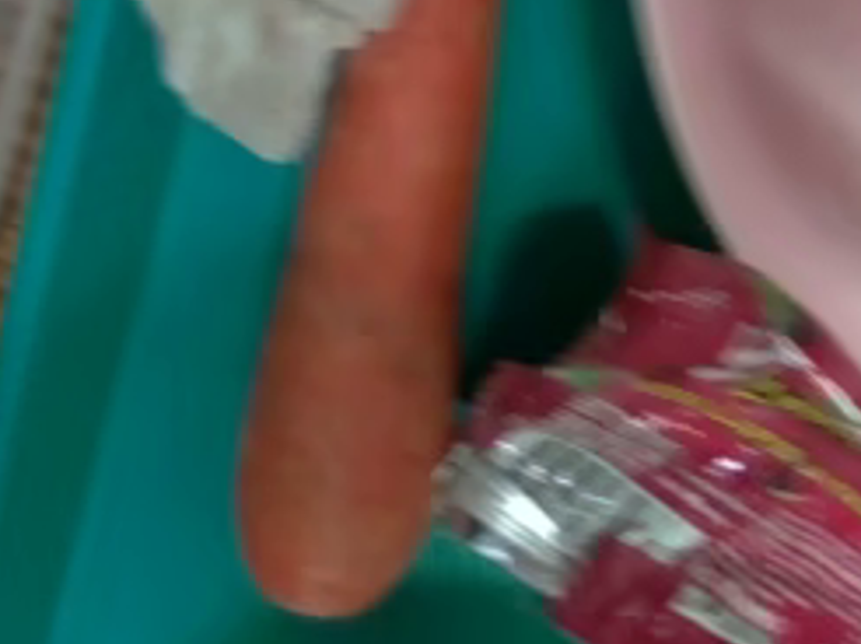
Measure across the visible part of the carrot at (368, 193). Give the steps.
True size ≈ 2.3 cm
Endpoints: (308, 179), (471, 218)
Size in pixels = √((471 - 308)² + (218 - 179)²) = 168 px
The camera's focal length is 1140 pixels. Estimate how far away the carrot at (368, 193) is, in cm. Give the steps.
Distance from the camera = focal length × true size / size in pixels = 1140 × 2.3 / 168 = 15.6 cm
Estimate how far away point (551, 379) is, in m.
0.146
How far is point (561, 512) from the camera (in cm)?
16.2
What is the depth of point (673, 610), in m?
0.162
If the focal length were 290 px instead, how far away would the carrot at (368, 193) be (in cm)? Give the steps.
Distance from the camera = focal length × true size / size in pixels = 290 × 2.3 / 168 = 4.0 cm
